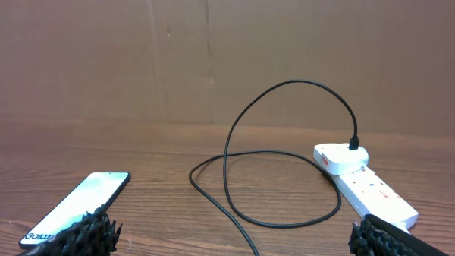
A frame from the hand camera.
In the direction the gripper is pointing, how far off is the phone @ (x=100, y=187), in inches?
10.2 in
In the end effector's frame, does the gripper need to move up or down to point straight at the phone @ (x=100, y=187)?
down
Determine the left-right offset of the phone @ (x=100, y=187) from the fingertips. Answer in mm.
left: 232 mm
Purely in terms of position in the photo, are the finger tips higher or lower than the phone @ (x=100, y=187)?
lower
